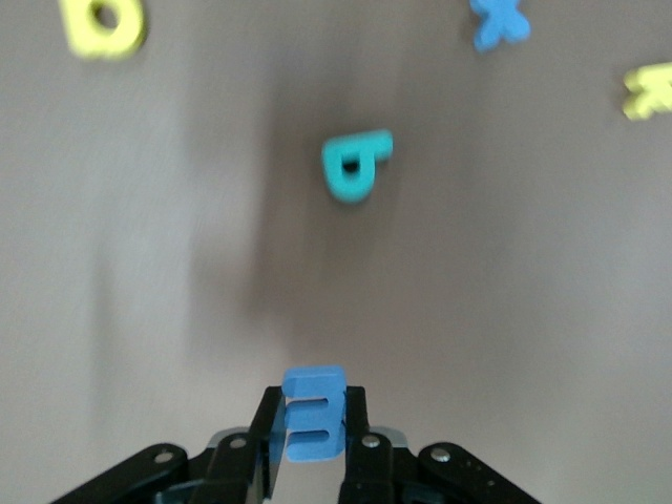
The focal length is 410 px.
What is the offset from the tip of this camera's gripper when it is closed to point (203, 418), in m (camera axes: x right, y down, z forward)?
(-0.057, 0.018, 0.037)

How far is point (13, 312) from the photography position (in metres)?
0.173

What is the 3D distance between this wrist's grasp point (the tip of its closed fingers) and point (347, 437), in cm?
4.2

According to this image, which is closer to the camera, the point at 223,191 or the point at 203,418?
the point at 223,191

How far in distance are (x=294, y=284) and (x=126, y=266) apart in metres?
0.074

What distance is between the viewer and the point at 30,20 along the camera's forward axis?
0.492 feet

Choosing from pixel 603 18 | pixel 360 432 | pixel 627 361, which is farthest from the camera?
pixel 627 361

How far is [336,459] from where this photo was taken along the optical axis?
0.221 m

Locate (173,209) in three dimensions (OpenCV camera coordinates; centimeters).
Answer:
(-7.1, -2.0, 17.5)

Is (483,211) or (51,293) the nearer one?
(51,293)

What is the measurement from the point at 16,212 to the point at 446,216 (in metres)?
0.188

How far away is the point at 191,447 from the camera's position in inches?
8.02

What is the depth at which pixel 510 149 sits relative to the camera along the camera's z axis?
0.199 meters

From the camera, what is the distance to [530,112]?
0.196m

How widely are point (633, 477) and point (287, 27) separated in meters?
0.344

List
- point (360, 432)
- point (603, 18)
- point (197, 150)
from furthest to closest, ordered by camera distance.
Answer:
point (603, 18) → point (197, 150) → point (360, 432)

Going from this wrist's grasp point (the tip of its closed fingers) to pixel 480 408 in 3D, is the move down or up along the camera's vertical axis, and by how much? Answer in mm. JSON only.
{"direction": "down", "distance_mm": 25}

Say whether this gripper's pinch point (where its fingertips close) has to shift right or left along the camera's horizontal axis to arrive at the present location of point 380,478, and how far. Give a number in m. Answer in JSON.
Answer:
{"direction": "right", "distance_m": 0.020}

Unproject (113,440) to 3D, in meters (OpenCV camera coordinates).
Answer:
(-0.109, 0.089, 0.195)

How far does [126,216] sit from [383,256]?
0.117 meters

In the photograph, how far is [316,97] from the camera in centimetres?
17.6

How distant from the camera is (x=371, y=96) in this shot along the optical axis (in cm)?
18.0

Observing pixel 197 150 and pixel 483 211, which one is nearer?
pixel 197 150

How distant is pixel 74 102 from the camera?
159 millimetres

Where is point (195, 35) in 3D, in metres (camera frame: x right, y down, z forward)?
(-0.057, -0.089, 0.161)

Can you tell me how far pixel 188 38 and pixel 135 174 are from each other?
0.194ft

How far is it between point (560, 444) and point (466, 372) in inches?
3.55
